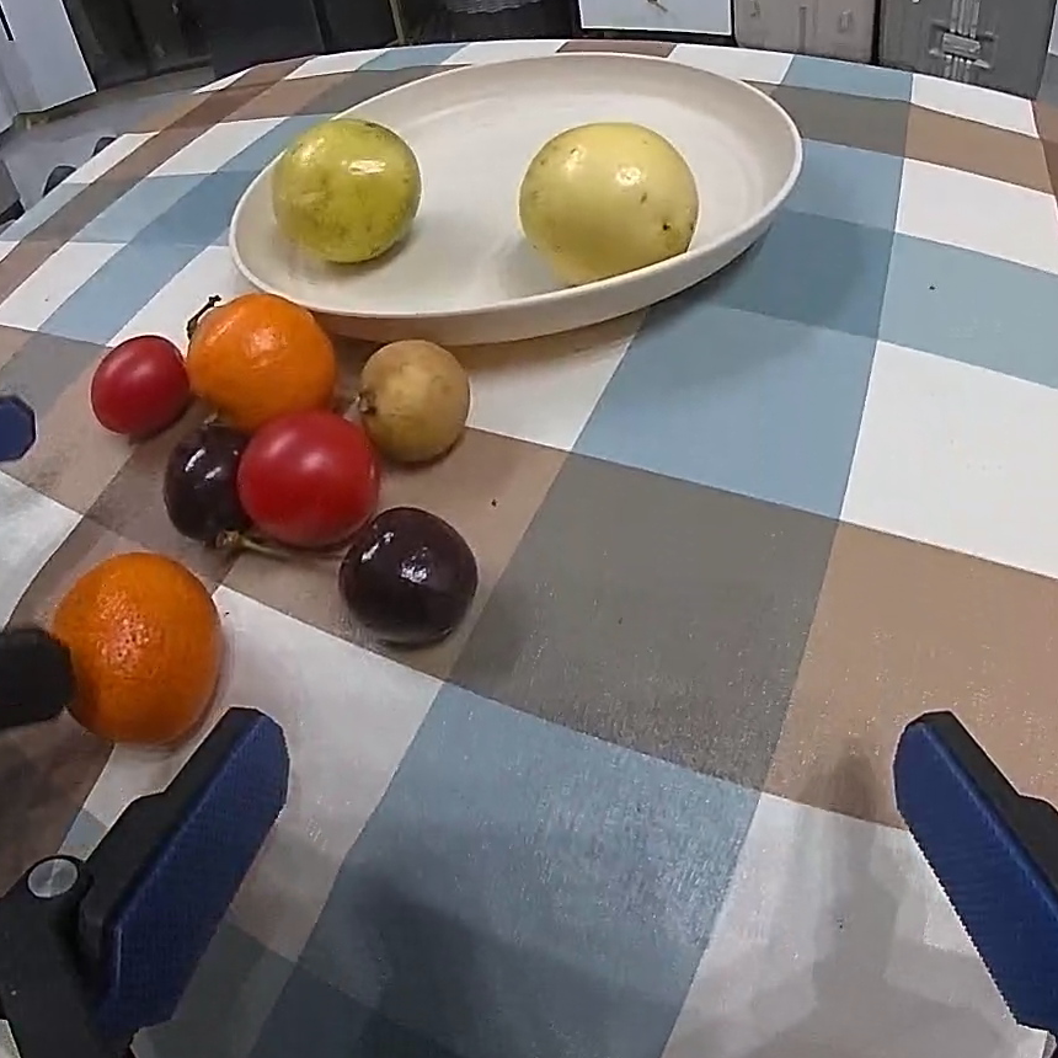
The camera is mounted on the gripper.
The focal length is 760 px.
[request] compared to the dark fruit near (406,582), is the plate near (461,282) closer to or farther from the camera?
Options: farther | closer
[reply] farther
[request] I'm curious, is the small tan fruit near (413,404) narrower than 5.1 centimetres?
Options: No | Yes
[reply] Yes
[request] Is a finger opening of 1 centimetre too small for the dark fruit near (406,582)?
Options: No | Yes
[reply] Yes
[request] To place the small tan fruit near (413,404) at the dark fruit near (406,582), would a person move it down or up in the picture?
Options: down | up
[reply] down
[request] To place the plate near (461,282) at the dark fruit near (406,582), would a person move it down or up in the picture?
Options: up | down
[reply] down
